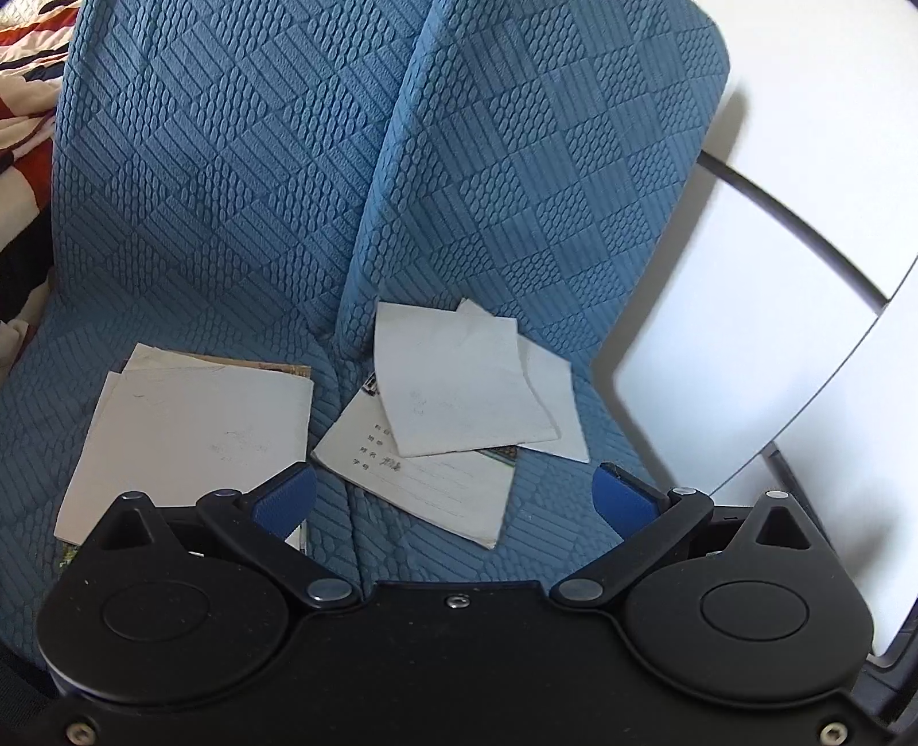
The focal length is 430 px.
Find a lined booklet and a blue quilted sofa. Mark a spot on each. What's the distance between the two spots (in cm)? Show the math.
Lined booklet: pixel (436, 482), depth ≈ 37.1 cm
Blue quilted sofa: pixel (517, 173), depth ≈ 38.4 cm
Difference across the image ≈ 29.8 cm
Depth difference = 38.4 - 37.1 = 1.3 cm
Distance = sqrt(difference across the image^2 + depth difference^2) = sqrt(29.8^2 + 1.3^2) = 29.8 cm
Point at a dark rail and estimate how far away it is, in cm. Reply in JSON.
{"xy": [785, 218], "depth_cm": 40.0}
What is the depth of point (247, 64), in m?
0.274
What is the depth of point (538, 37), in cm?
29.9
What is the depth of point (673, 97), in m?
0.368
